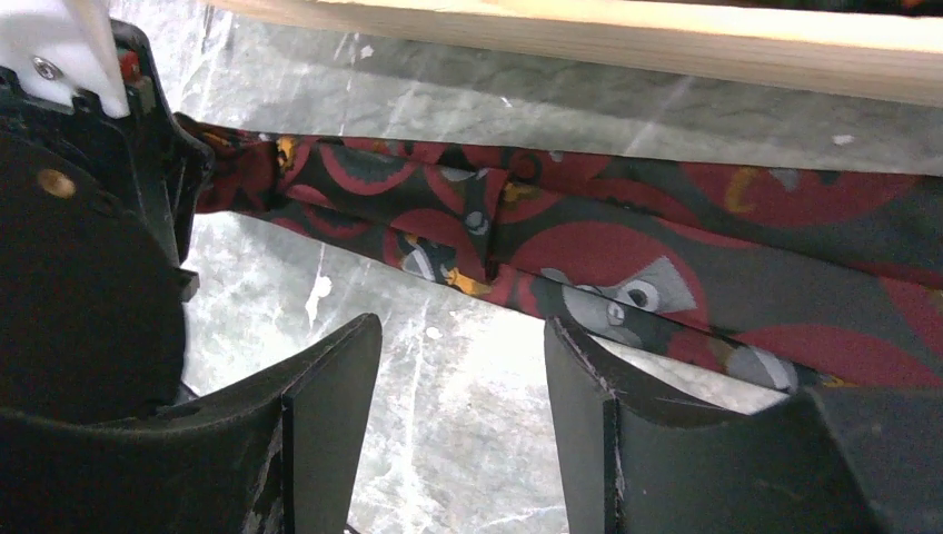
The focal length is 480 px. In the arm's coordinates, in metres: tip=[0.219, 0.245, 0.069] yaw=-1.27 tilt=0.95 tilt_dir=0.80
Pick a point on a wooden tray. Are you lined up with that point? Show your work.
Wooden tray: pixel (869, 56)
Spot straight below the gripper: (536, 304)
Error right in the picture ≈ 0.097 m
Error up in the picture ≈ 0.067 m
Picture right, in the arm's axes = (cos(yaw), sin(yaw)) = (cos(-1.27), sin(-1.27)) = (0.296, -0.955)
Picture up, in the arm's axes = (-sin(yaw), cos(yaw)) = (0.955, 0.296)
Move = error right × picture right + error up × picture up = 0.097 × (0.296, -0.955) + 0.067 × (0.955, 0.296) = (0.093, -0.073) m
Target = tip + move = (0.219, 0.245) + (0.093, -0.073) = (0.312, 0.172) m
Distance to move = √(0.093² + (-0.073)²) = 0.118 m
Lined up (within 0.02 m)? 0.118 ≥ 0.02, so no
